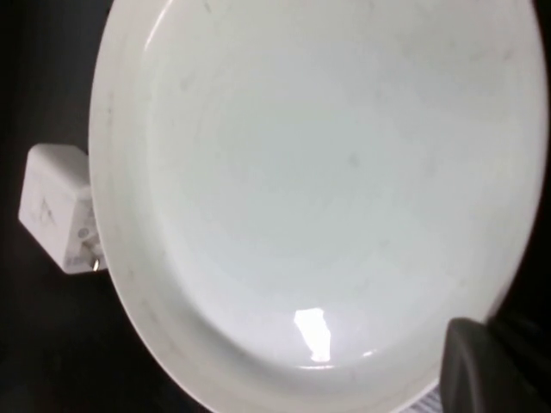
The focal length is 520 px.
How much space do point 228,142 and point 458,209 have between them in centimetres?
9.5

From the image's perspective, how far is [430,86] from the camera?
0.150m

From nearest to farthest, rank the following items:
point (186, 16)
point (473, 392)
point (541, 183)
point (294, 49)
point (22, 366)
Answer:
point (473, 392), point (541, 183), point (294, 49), point (186, 16), point (22, 366)

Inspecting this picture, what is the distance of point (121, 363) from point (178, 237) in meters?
0.088

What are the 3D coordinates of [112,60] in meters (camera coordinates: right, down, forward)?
(-0.069, -0.068, 0.226)

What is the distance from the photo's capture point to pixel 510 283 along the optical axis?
133mm

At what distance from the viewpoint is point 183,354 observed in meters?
0.211

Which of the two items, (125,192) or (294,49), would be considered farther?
(125,192)

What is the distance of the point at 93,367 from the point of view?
0.290 meters

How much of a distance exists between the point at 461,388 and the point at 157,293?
0.502 feet

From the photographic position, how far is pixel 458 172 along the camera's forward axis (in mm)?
145

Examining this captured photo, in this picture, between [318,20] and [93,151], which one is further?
[93,151]

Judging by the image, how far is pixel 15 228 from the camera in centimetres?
35.1

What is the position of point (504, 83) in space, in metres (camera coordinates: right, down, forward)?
(0.059, -0.035, 0.136)

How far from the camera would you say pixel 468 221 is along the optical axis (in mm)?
143

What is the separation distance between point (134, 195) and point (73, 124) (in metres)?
0.086

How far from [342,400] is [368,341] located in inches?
0.83

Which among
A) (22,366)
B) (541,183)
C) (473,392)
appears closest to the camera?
(473,392)

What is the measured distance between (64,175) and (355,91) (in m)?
0.151

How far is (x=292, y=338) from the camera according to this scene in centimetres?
18.7

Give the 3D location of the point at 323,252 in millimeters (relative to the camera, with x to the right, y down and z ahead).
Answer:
(17, 12, 177)

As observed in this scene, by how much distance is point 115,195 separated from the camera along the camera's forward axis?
0.239m

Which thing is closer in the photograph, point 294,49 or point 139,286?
point 294,49
